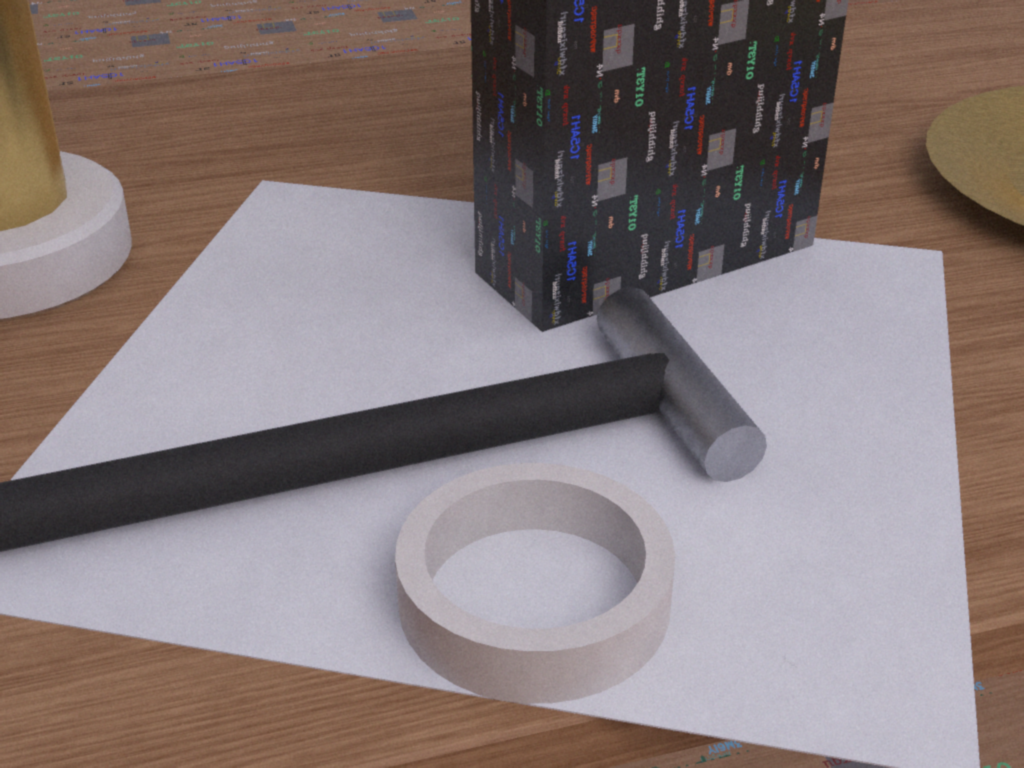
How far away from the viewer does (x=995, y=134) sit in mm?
779

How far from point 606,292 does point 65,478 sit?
0.259 meters

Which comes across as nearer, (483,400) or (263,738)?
(263,738)

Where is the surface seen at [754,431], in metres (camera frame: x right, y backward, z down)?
(0.094, -0.523, 0.018)

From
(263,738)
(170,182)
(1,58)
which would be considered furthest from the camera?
(170,182)

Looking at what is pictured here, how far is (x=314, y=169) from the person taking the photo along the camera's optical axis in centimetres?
76.4

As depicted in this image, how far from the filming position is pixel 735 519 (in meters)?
0.515

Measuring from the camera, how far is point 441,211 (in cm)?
72.1

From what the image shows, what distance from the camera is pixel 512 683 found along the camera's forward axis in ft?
1.428

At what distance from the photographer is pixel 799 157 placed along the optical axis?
65.2 cm

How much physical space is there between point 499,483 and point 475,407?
49mm

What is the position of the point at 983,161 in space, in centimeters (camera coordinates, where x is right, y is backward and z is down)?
(26.1, -75.1, -12.3)

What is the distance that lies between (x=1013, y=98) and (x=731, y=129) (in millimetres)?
278

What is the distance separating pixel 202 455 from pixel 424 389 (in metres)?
0.114

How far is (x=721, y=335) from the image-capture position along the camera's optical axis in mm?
621

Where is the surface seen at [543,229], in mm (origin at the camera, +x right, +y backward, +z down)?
(14, -591, -67)

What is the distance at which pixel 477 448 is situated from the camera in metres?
0.540

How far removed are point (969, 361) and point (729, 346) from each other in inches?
4.18

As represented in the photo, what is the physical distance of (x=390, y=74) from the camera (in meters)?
0.879

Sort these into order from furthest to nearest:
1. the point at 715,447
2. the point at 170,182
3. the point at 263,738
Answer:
the point at 170,182 → the point at 715,447 → the point at 263,738

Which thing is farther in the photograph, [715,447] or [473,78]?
[473,78]

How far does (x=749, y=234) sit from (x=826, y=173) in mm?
125

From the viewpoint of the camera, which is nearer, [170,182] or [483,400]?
[483,400]
